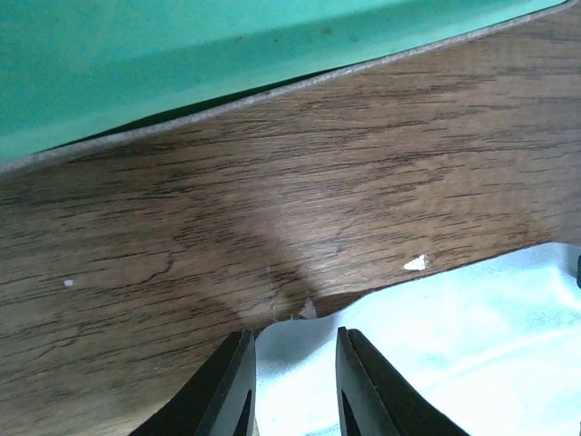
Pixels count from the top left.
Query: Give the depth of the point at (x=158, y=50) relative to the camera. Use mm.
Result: approx. 75 millimeters
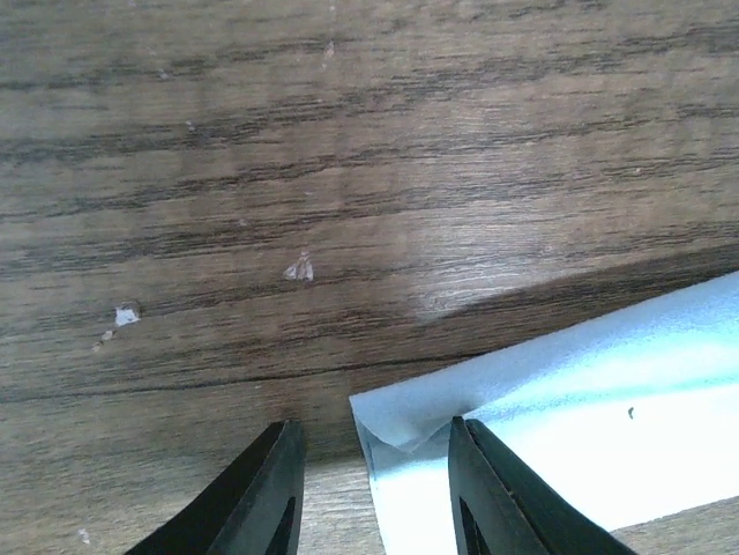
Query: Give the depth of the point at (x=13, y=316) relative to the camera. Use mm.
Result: approx. 81 millimeters
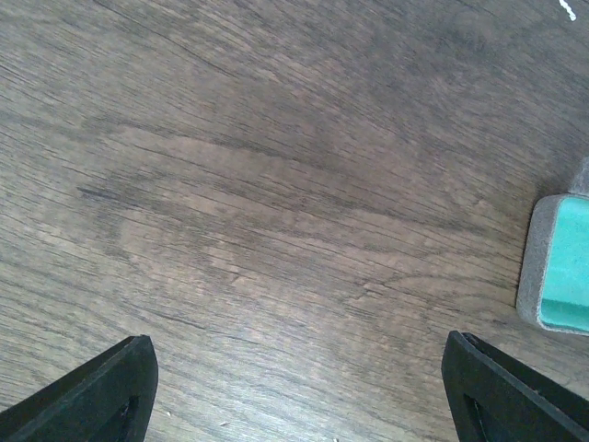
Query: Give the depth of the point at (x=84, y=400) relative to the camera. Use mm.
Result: approx. 64 millimeters
